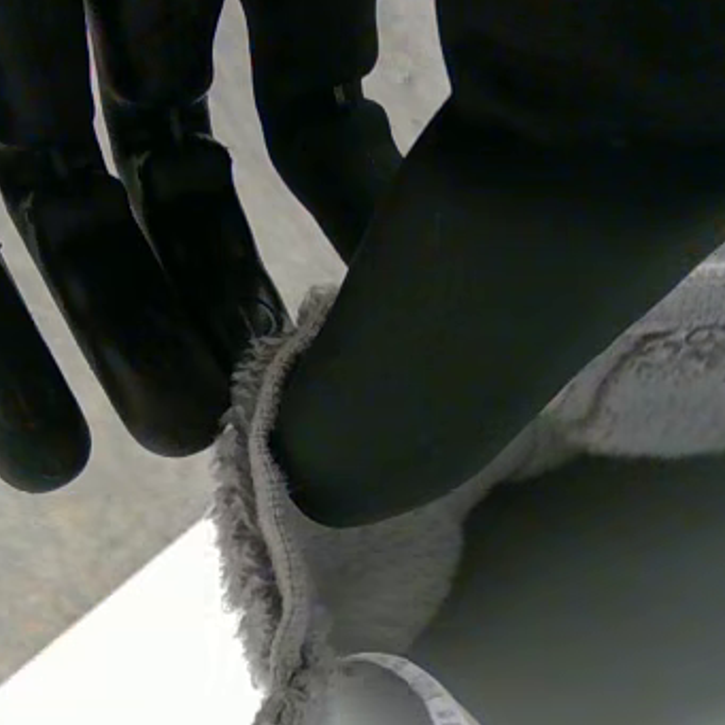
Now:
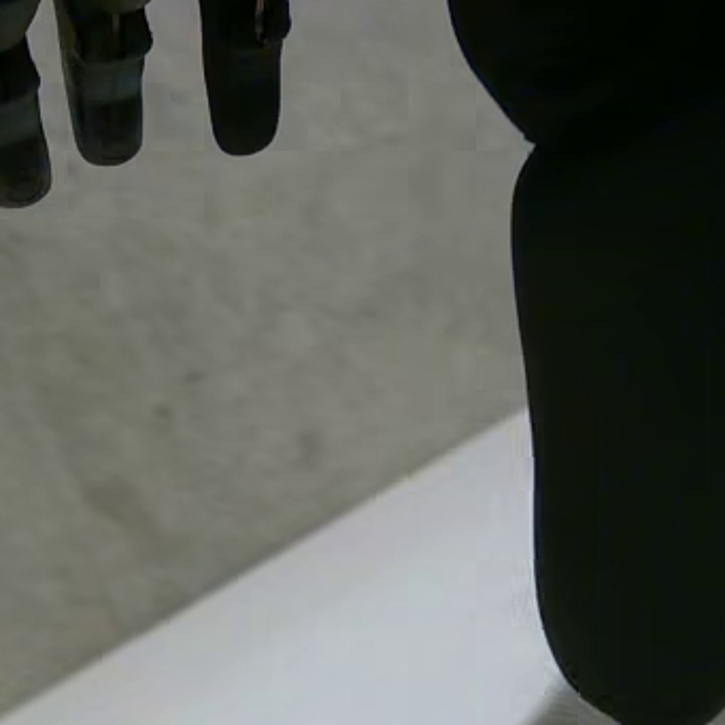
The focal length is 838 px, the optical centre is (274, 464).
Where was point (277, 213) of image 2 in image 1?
out of view
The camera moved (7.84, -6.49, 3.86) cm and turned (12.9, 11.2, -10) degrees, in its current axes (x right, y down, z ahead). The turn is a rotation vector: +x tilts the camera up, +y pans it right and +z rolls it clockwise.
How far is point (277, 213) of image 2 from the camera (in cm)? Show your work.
Match in image 1: out of view, so can't triangulate
Depth ≈ 73.9 cm
